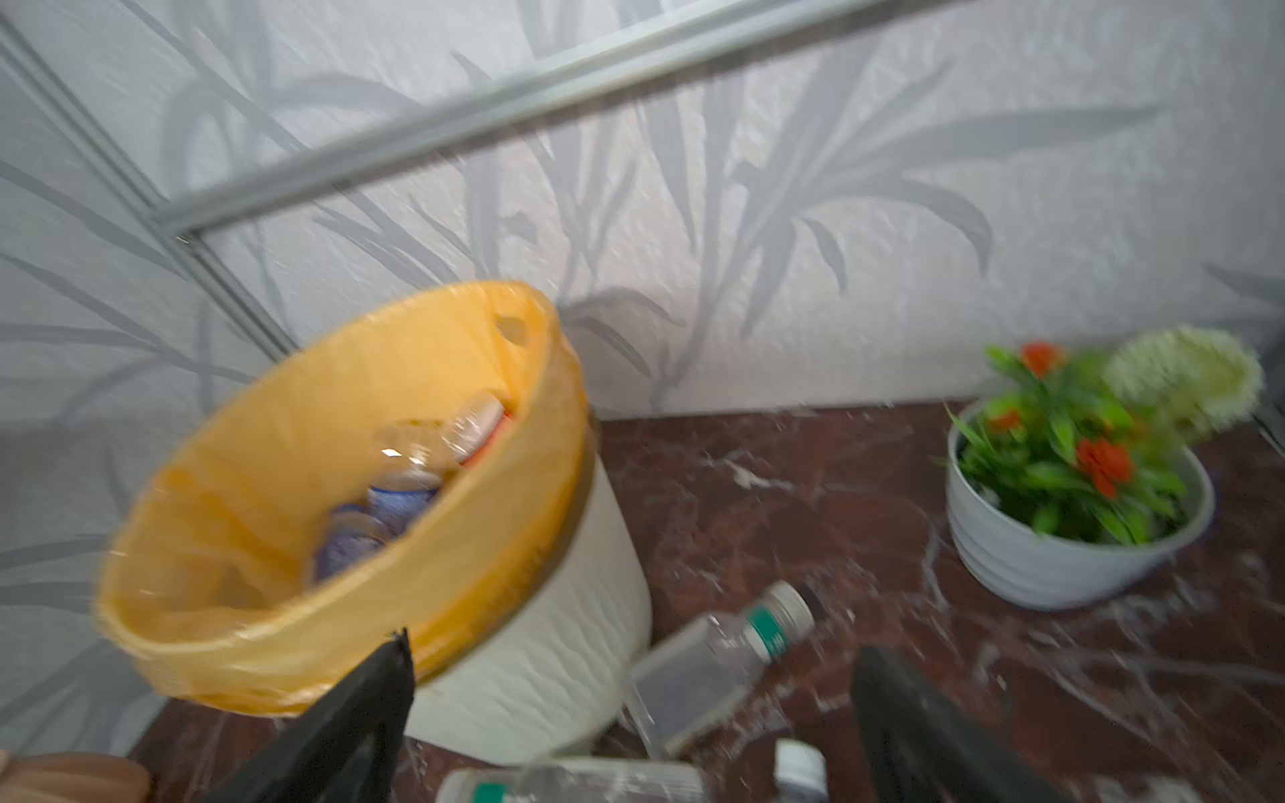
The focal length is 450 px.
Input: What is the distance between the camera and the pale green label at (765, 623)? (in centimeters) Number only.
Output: 36.4
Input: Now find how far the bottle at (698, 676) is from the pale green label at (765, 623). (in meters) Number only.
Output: 0.069
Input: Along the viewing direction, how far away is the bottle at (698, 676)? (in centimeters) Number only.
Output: 33.6
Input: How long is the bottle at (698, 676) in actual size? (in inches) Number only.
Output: 6.4
